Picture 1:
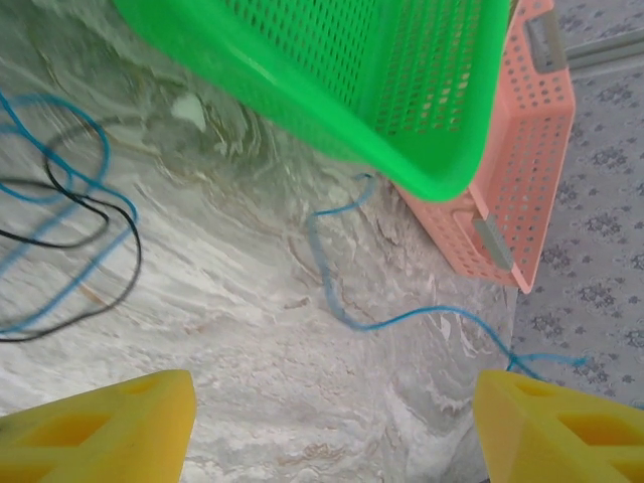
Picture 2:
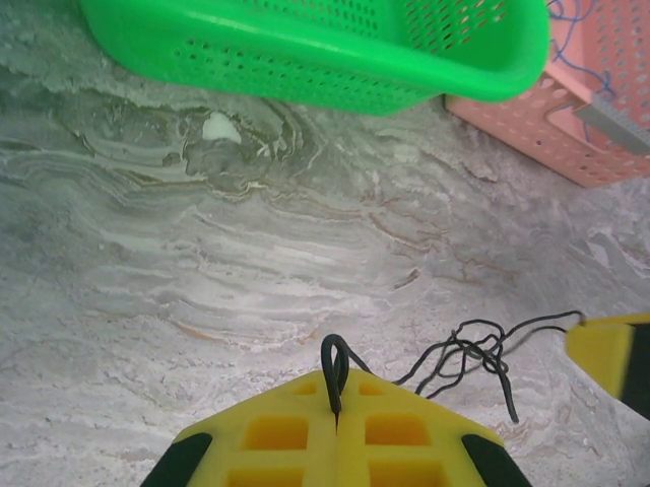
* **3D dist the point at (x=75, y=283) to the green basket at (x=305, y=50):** 5.5 inches
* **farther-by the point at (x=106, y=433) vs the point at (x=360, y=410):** 3.9 inches
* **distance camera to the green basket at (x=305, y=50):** 5.7 inches
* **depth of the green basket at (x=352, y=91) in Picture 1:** 12.5 inches
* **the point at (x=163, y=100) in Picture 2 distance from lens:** 8.4 inches
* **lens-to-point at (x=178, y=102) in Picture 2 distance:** 8.5 inches
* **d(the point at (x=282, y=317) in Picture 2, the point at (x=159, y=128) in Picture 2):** 4.7 inches
